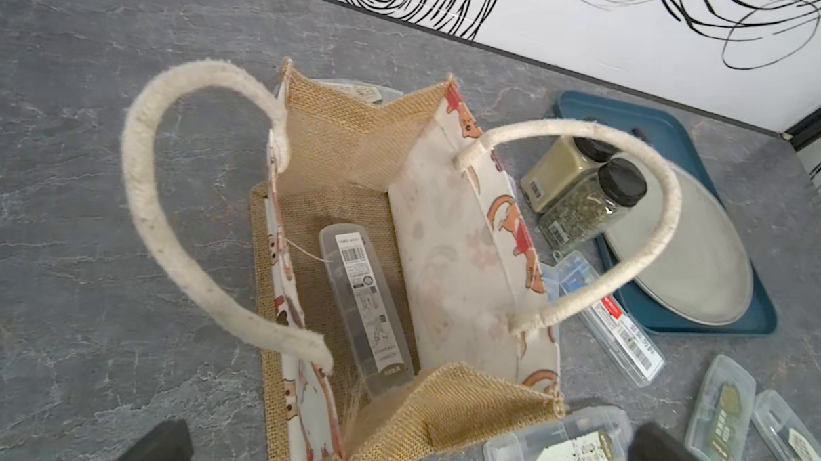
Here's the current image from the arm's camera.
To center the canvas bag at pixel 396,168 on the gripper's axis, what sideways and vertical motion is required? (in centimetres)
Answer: Shift 1.0 centimetres to the left and 7.9 centimetres down.
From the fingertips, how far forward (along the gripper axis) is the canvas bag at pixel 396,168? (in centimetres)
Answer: 28.7 centimetres along the approach axis.
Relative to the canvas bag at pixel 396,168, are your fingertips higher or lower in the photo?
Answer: The fingertips are lower in the photo.
